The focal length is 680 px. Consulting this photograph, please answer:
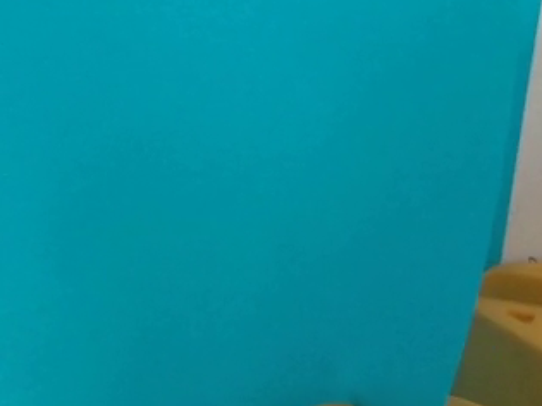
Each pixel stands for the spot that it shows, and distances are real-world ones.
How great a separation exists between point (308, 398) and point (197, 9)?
0.178 ft

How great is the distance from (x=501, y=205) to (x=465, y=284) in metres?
0.062

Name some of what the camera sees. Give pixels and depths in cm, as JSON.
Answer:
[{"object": "doubled sheet", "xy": [193, 147], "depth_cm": 9.3}]

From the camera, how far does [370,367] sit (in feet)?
0.289

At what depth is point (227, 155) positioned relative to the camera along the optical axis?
0.303 ft

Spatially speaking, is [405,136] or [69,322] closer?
[405,136]

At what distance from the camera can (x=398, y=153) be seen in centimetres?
8.3

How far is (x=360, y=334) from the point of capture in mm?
88

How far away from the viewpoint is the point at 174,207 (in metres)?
0.096

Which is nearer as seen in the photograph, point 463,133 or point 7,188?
point 463,133

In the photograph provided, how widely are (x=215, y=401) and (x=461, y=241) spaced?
45mm

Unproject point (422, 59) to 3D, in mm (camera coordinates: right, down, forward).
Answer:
(19, -18, 82)

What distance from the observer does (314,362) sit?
0.093 metres

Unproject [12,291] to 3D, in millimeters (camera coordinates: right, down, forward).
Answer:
(-37, 13, 106)

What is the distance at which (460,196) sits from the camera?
79mm

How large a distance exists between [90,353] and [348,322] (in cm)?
4.1

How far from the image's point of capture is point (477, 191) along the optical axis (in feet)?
0.256
